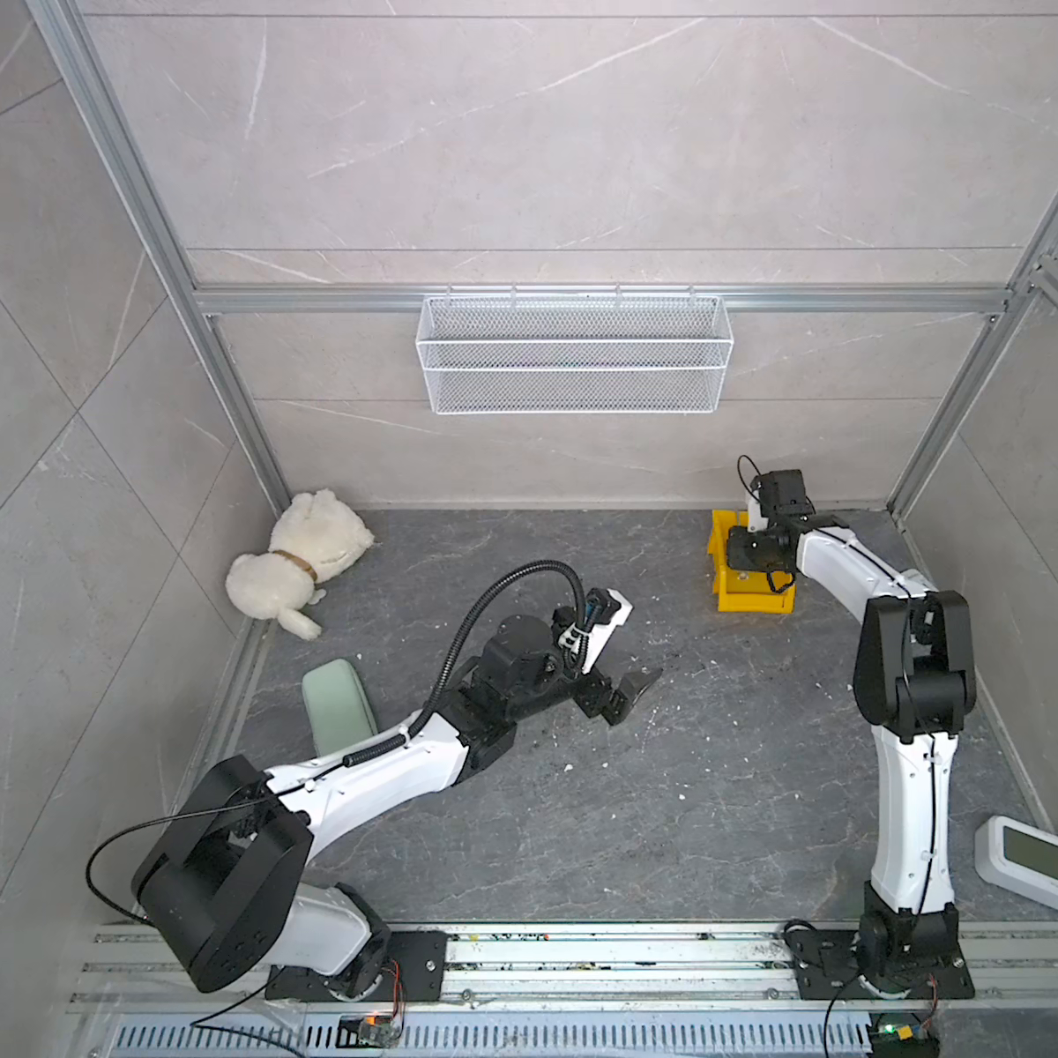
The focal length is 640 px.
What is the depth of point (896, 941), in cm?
64.9
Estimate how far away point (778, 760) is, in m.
0.919
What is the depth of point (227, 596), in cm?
100.9
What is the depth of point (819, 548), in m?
0.758
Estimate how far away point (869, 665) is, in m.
0.629
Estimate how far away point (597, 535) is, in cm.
119.5
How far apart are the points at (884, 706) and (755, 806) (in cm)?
33.4
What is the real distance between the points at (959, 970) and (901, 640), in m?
0.447
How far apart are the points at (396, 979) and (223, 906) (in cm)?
40.1
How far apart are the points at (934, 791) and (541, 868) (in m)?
0.468
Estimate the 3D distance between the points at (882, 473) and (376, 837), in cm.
107.1
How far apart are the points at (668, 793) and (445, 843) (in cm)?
30.8
